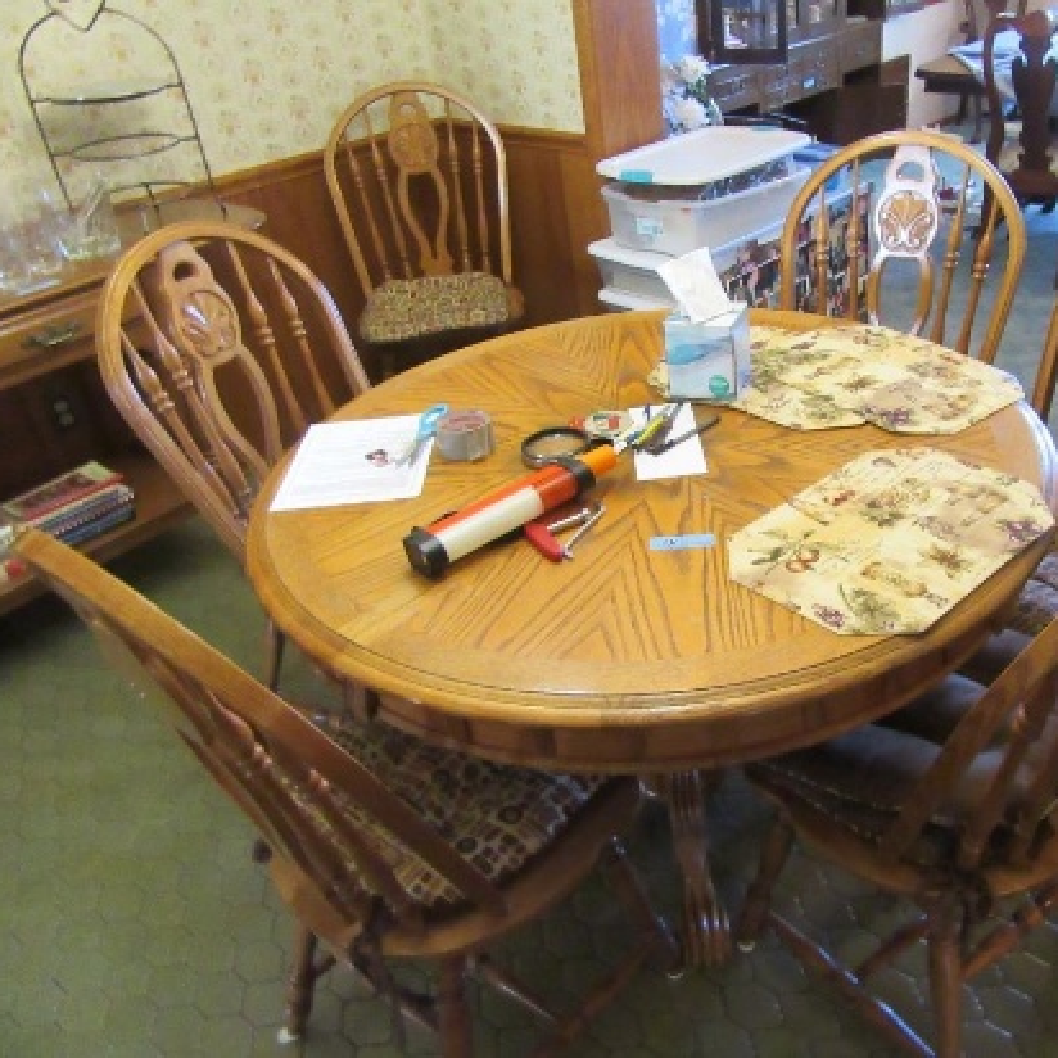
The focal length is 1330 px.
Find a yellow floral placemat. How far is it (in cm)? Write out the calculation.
Location: (866, 381)
Edge pixels: (661, 368), (1020, 391)
Apparent span = sqrt((1020 - 661)^2 + (391 - 368)^2) = 360 px
True span ≈ 49.5 cm
Depth = focal length * true span / apparent span = 1330 * 49.5 / 360 = 182.9 cm
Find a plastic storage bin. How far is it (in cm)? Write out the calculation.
Location: (702, 155)
Edge pixels: (599, 173), (810, 139)
Apparent span = sqrt((810 - 599)^2 + (173 - 139)^2) = 214 px
True span ≈ 45.7 cm
Depth = focal length * true span / apparent span = 1330 * 45.7 / 214 = 284.0 cm
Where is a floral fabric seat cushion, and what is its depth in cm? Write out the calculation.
Location: (463, 805)
Edge pixels: (322, 725), (555, 835)
Apparent span = sqrt((555 - 322)^2 + (835 - 725)^2) = 258 px
True span ≈ 30.4 cm
Depth = focal length * true span / apparent span = 1330 * 30.4 / 258 = 156.7 cm
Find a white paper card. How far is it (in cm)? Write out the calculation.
Location: (353, 466)
Edge pixels: (273, 496), (432, 442)
Apparent span = sqrt((432 - 273)^2 + (496 - 442)^2) = 168 px
True span ≈ 21.5 cm
Depth = focal length * true span / apparent span = 1330 * 21.5 / 168 = 170.2 cm
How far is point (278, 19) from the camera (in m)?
2.86
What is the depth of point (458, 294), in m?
2.96
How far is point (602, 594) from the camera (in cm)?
145.0
